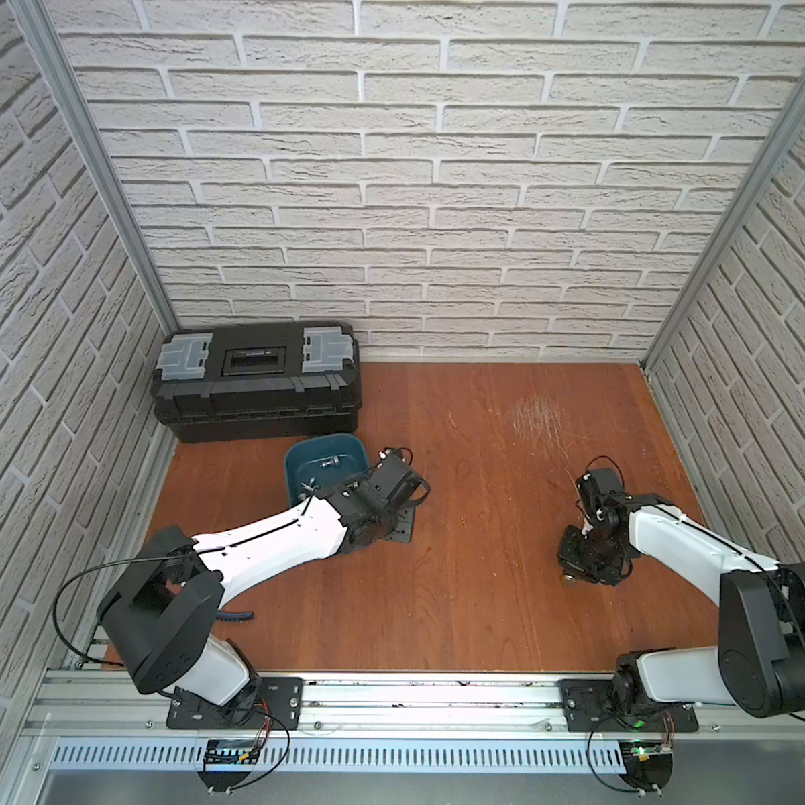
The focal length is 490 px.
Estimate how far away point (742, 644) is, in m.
0.450
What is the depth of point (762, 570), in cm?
47.5
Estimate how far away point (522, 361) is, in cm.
124.8
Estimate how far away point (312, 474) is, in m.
1.020
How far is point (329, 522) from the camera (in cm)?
57.9
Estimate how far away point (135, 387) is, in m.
1.032
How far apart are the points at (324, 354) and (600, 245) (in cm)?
62.2
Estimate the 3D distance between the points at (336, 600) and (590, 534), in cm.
44.6
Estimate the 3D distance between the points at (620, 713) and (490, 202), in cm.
89.6
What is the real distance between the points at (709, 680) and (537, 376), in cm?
77.8
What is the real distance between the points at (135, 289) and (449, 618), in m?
0.914
